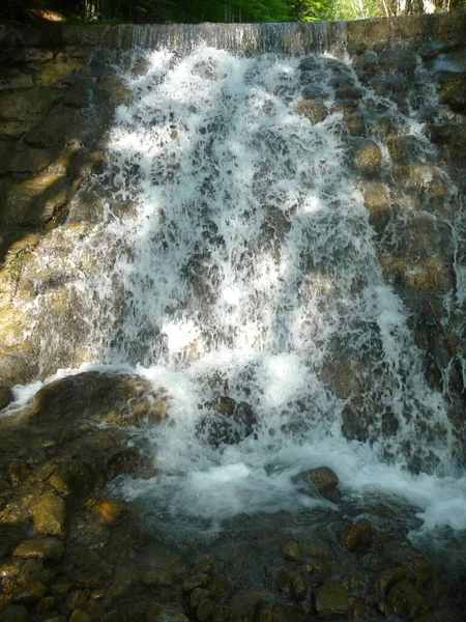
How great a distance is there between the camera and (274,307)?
652 centimetres

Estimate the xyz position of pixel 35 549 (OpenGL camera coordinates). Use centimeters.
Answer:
(-136, -165, -322)

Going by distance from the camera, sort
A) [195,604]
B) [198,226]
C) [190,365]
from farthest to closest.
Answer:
1. [198,226]
2. [190,365]
3. [195,604]

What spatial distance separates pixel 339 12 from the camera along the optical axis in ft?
61.2

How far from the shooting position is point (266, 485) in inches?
174

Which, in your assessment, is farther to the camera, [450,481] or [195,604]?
[450,481]

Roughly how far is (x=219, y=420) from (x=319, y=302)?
2231mm

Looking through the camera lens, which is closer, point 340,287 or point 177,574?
point 177,574

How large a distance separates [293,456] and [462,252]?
12.3 ft

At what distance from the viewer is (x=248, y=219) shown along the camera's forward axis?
729 cm

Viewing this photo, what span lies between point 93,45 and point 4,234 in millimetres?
4738

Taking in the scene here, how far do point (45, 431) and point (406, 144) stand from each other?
22.4 ft

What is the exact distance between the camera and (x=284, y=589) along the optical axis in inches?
123

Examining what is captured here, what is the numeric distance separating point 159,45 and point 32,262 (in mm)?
5633

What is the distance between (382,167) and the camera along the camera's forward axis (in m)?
7.53

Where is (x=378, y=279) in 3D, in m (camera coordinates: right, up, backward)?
(2.03, 0.44, -6.50)

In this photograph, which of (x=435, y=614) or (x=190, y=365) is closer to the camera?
(x=435, y=614)

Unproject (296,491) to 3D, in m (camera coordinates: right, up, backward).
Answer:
(0.59, -1.67, -4.30)

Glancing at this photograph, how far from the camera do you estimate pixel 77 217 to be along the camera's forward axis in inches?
292

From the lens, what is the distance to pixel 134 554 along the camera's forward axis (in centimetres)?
339

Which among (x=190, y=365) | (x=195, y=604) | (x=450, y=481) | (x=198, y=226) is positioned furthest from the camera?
(x=198, y=226)

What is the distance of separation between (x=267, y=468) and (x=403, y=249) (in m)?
3.74

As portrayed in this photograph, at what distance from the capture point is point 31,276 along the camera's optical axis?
6867 millimetres
